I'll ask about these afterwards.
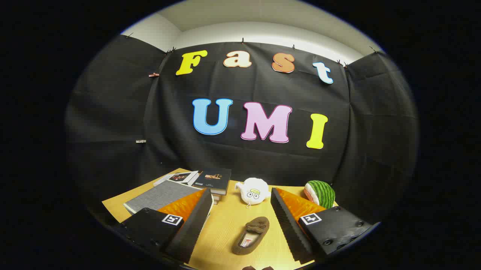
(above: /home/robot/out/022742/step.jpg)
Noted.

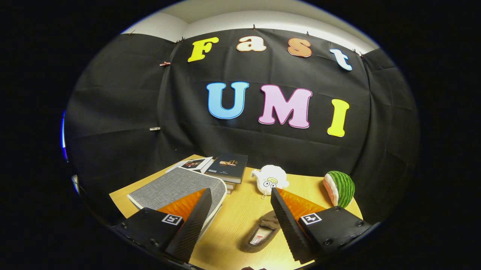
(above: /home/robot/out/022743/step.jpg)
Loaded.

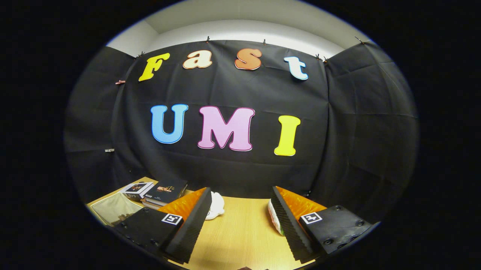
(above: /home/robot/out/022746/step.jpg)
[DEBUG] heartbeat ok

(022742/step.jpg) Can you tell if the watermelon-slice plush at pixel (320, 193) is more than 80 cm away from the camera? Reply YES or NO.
NO
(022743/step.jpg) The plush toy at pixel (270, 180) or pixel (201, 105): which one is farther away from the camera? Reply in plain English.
Of the pair the plush toy at pixel (270, 180) and pixel (201, 105), the one farther out is pixel (201, 105).
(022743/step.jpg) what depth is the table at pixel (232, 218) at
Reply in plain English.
The z-distance from the camera to the table at pixel (232, 218) is 38.3 cm.
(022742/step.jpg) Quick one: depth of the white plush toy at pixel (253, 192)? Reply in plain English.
The depth of the white plush toy at pixel (253, 192) is 55.9 cm.
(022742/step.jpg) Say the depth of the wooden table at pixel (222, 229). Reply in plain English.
The distance between the lens and the wooden table at pixel (222, 229) is 35.8 cm.
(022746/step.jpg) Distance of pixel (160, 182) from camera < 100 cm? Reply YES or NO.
YES
